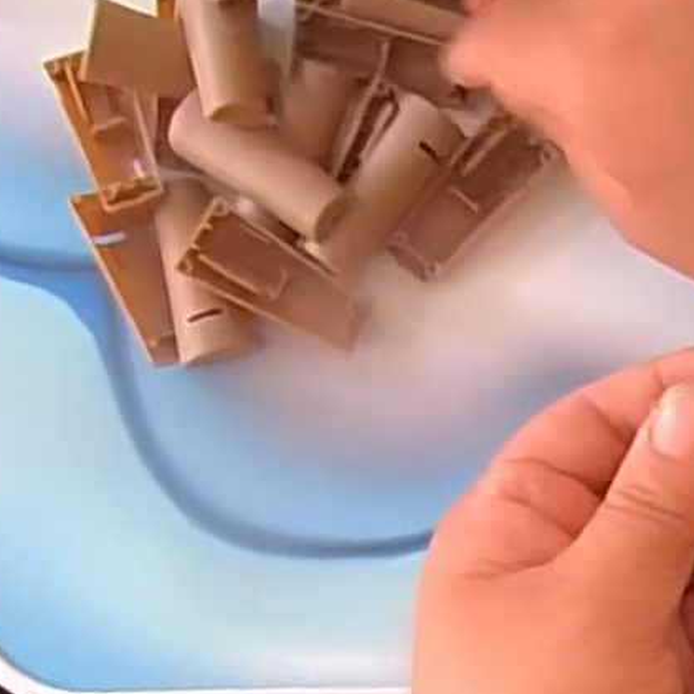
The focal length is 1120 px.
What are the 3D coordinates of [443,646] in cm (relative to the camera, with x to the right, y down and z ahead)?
(2.0, 6.1, 22.7)

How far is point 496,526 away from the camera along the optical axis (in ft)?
0.774

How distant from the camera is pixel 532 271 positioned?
0.953 feet

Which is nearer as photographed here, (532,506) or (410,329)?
(532,506)

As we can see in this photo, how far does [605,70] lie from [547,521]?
0.308 ft

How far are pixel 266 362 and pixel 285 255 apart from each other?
0.028m

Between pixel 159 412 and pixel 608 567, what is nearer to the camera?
pixel 608 567

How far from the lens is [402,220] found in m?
0.290

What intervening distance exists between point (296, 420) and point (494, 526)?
7.7 centimetres

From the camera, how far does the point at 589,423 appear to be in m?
0.250

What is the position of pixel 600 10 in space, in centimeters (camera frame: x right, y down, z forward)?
(5.0, -6.6, 21.7)

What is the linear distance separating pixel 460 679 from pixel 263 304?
114 millimetres

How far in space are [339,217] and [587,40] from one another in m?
0.088

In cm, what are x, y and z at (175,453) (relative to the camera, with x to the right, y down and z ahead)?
(-4.5, 2.8, 30.4)

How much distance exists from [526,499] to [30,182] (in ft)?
0.566

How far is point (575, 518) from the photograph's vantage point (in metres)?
0.237

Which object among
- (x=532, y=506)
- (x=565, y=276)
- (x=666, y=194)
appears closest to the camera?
(x=666, y=194)

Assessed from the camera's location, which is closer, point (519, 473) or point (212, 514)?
point (519, 473)

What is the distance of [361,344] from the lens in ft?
0.969

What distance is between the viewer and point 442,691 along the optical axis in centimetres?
22.3

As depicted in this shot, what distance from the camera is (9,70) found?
0.330 metres

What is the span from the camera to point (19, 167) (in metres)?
0.327

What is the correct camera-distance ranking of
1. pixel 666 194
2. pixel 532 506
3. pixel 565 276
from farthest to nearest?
1. pixel 565 276
2. pixel 532 506
3. pixel 666 194
